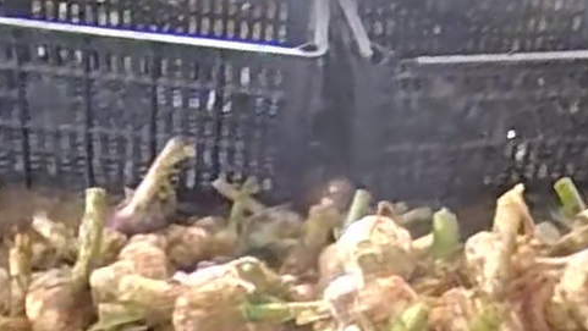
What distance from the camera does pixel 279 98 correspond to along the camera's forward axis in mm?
935

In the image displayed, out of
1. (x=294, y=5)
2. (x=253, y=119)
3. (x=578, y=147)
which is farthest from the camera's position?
(x=294, y=5)

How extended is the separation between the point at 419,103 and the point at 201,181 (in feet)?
0.888

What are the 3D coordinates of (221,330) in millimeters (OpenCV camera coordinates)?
(-51, 117, 594)

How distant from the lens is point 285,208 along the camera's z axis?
3.021ft

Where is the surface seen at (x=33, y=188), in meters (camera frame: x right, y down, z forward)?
(-0.317, 0.028, 1.019)

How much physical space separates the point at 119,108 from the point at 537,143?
0.508 metres

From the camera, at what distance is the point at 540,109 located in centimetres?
98.5

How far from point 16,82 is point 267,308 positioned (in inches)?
18.22

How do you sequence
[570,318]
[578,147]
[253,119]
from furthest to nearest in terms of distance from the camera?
[578,147] → [253,119] → [570,318]

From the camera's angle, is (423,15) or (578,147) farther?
(423,15)

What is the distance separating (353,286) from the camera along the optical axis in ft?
1.877

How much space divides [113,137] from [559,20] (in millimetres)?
695

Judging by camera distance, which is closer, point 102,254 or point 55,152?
point 102,254

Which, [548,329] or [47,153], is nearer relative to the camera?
[548,329]

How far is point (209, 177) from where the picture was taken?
965 millimetres

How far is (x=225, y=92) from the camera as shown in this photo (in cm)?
91.8

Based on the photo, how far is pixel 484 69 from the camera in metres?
0.938

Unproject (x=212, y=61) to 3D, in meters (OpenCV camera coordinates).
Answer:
(-0.089, -0.113, 0.893)

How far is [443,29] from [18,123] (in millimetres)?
636

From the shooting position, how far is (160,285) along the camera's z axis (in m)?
0.707

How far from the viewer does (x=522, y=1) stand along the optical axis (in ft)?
4.014

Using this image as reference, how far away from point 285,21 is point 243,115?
0.308 metres
